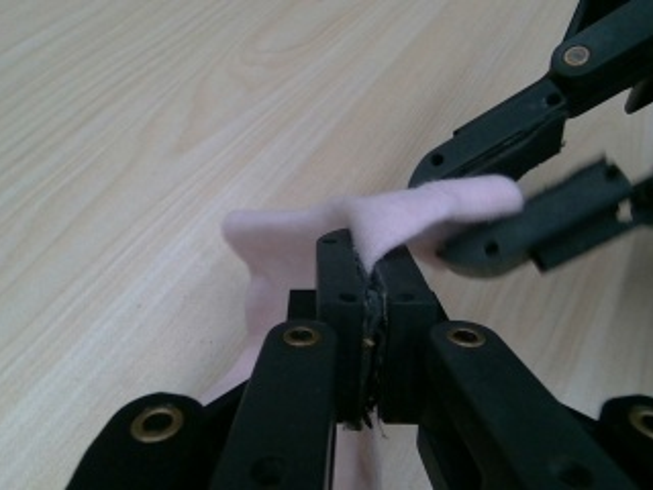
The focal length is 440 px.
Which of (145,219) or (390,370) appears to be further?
(145,219)

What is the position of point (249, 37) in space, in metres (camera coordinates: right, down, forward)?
(-0.047, -0.127, 0.270)

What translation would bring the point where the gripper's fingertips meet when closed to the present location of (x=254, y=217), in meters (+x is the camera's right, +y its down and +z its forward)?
(-0.030, -0.016, 0.021)

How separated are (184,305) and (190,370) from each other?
0.03 metres

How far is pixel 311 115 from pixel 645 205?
0.569 ft

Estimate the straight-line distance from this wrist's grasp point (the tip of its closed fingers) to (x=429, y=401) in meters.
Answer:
0.04

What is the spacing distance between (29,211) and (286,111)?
0.13 metres

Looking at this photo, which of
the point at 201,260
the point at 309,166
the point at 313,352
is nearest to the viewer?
the point at 313,352

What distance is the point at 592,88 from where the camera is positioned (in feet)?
0.38

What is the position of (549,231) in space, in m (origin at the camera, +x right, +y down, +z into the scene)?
(0.053, -0.003, 0.105)

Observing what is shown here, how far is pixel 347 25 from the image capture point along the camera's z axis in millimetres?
287

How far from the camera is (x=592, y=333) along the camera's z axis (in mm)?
191

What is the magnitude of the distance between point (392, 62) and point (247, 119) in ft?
0.33

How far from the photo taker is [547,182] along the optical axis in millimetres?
234

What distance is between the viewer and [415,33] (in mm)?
289

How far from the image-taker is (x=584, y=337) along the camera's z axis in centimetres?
19.0

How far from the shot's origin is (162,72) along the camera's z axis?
0.25 meters

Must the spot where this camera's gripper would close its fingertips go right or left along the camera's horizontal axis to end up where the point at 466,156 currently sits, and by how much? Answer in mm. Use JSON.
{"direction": "right", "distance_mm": 28}

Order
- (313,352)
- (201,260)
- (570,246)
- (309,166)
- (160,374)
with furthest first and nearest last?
(309,166) → (201,260) → (160,374) → (570,246) → (313,352)

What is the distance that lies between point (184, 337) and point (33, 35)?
0.21m

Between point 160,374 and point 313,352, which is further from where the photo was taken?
point 160,374

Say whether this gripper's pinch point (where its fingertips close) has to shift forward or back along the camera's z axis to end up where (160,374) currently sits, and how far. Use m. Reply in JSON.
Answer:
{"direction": "forward", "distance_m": 0.051}

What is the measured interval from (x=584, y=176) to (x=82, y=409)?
6.82 inches

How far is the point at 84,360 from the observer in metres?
0.17

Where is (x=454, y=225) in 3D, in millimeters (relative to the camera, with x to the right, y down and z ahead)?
(27, -4, 95)

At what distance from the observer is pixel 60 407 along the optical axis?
0.510 feet
